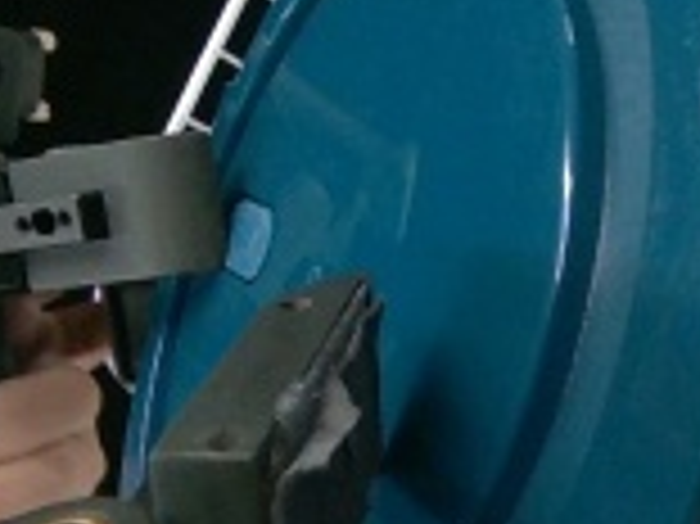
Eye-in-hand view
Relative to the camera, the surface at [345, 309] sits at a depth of 9.6 cm.
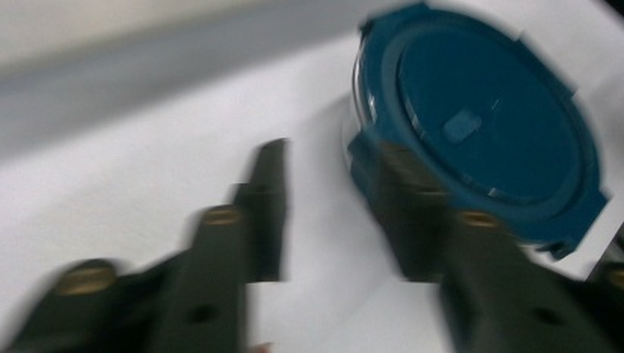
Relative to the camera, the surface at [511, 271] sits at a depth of 6.1 cm.
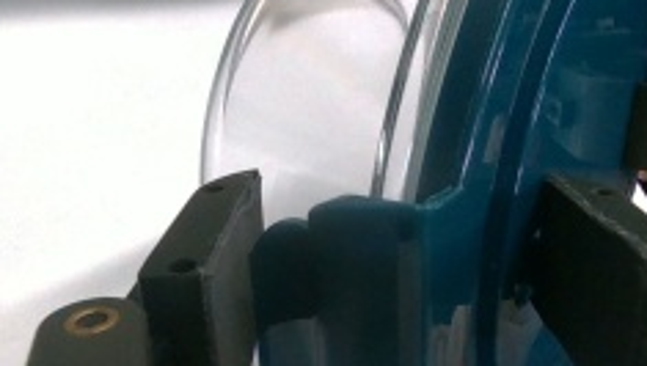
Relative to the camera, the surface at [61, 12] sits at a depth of 22.6 cm.
